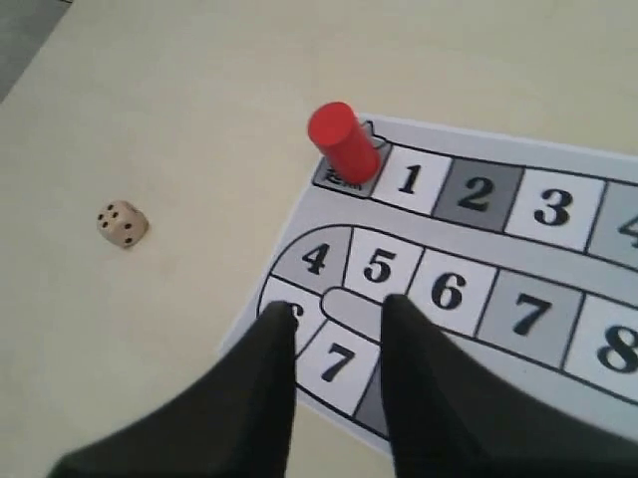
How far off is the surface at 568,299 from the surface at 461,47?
Approximately 203mm.
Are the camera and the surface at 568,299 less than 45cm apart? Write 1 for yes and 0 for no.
1
